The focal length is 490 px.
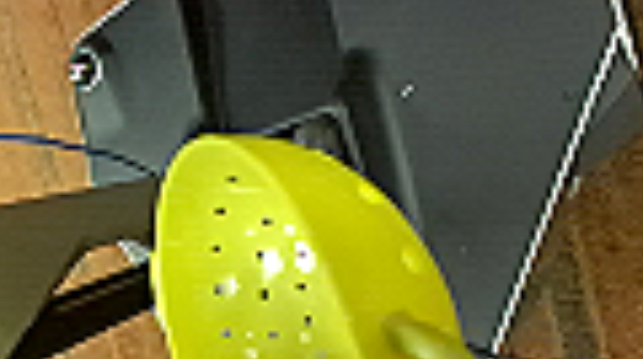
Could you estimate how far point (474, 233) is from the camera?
417 millimetres

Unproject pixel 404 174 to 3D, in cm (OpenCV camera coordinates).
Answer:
(7.7, -0.5, 44.5)

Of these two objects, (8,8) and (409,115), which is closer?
(409,115)

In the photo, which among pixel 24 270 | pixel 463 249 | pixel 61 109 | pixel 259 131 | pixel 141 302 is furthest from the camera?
pixel 61 109

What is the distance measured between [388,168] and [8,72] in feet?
3.819

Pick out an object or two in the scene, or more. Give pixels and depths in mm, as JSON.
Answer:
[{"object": "yellow colander", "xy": [292, 308], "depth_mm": 191}]

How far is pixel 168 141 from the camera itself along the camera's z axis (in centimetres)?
60.6

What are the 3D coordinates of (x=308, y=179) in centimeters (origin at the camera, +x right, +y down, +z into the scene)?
(-0.4, 0.0, 14.0)

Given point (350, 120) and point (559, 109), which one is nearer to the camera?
point (559, 109)

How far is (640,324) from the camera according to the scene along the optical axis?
0.631m

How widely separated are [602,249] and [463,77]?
1.268 feet

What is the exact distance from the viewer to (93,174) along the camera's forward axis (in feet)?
2.260

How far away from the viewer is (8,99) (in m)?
1.243

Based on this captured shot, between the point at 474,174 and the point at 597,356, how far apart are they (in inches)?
17.31

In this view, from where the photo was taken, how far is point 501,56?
40.5cm

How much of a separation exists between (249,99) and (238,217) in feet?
1.303

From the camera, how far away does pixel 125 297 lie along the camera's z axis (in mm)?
258

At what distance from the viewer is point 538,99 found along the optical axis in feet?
1.280
